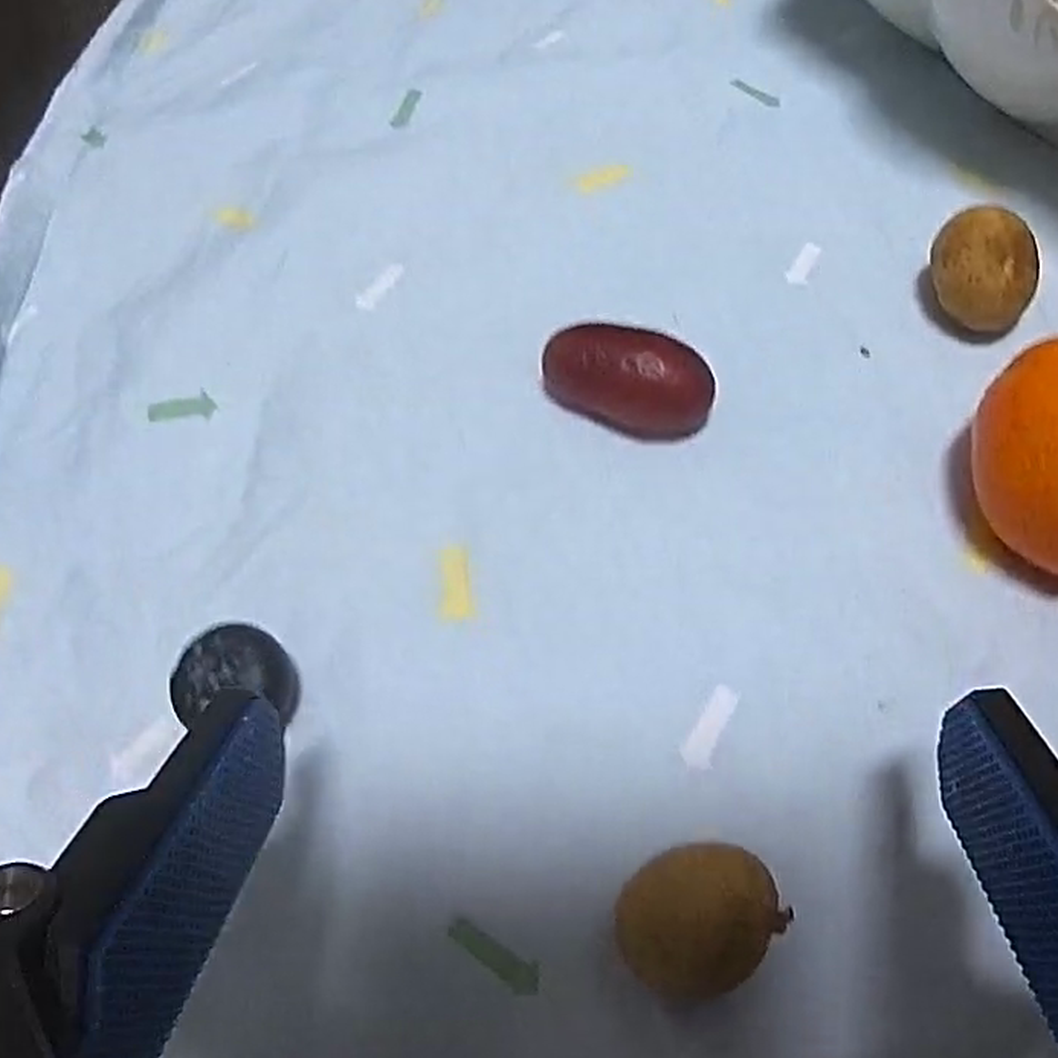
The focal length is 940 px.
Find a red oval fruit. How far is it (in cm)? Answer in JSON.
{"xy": [641, 382], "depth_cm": 17.4}
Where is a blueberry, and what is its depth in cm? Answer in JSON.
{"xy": [226, 658], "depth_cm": 14.0}
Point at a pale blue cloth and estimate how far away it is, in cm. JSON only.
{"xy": [396, 127], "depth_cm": 24.0}
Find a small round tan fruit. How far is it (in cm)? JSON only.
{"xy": [701, 913], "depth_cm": 11.2}
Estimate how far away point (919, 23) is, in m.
0.230
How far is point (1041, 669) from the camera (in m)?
0.149
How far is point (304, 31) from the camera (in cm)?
27.4
